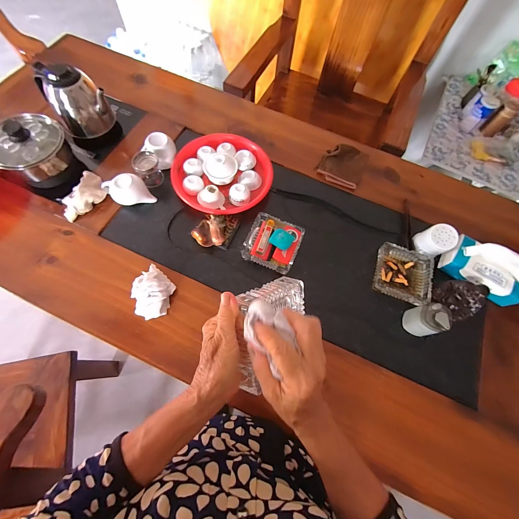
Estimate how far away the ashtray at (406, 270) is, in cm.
60.0
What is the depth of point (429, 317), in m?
0.507
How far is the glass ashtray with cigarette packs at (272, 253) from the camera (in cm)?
59.6
